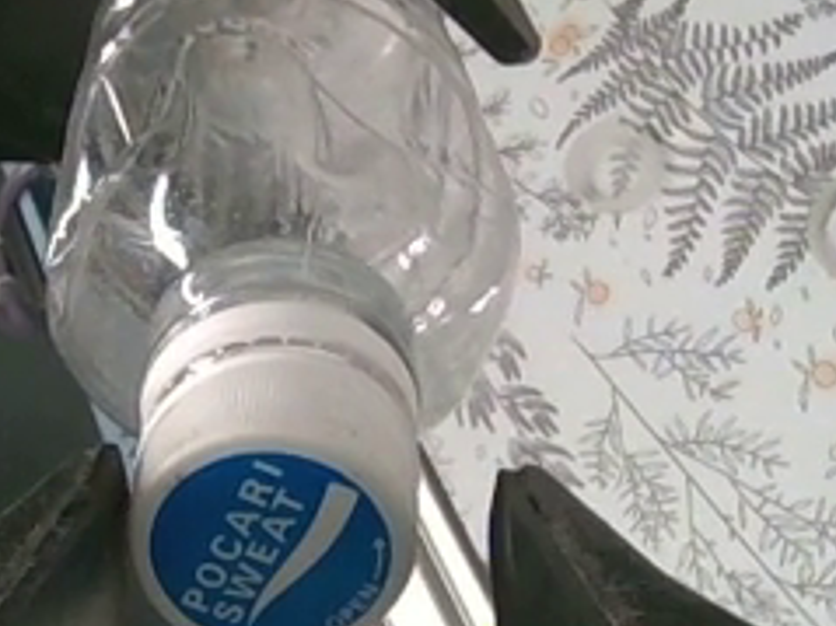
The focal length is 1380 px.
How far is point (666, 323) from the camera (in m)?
0.492
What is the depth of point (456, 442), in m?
0.525
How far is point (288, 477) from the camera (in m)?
0.130
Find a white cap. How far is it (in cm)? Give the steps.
Pixel: (271, 522)
Opposite edges: (138, 477), (418, 477)
Size in the image = 418 - 138 = 280 px
Actual size ≈ 2.7 cm
Distance from the camera = focal length * actual size / size in the image = 1380 * 2.7 / 280 = 13.3 cm
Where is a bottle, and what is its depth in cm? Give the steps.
Pixel: (288, 208)
Opposite edges: (66, 188), (506, 301)
Size in the image = sqrt((506 - 66)^2 + (301 - 188)^2) = 454 px
Actual size ≈ 5.7 cm
Distance from the camera = focal length * actual size / size in the image = 1380 * 5.7 / 454 = 17.3 cm
